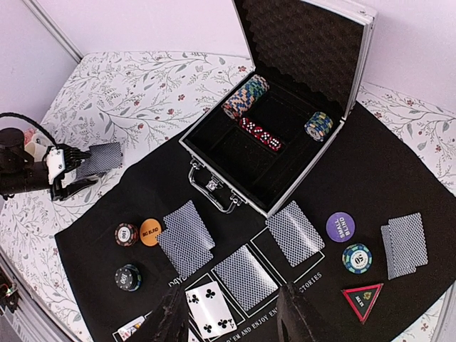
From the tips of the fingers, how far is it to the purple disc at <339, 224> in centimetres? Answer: 30.0 centimeters
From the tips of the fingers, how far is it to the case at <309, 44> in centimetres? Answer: 31.4 centimeters
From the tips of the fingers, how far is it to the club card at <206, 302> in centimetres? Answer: 28.8 centimeters
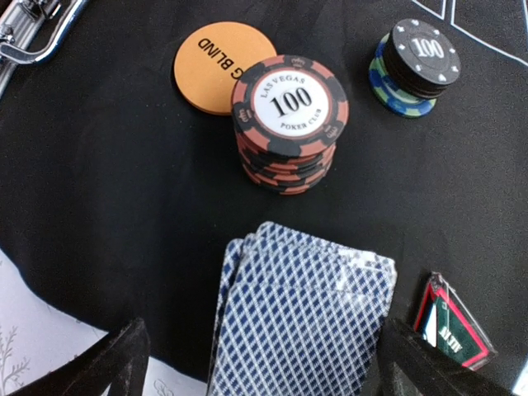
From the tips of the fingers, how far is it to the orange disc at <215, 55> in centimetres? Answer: 12.1 centimeters
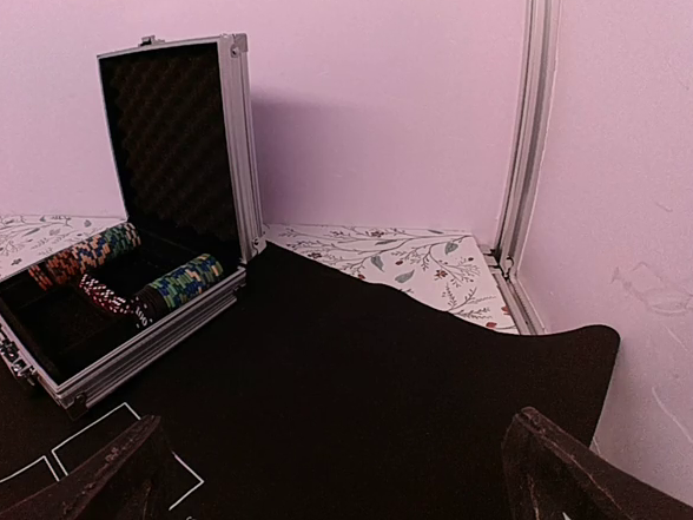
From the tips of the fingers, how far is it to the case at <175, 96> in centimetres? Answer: 32.6 centimeters
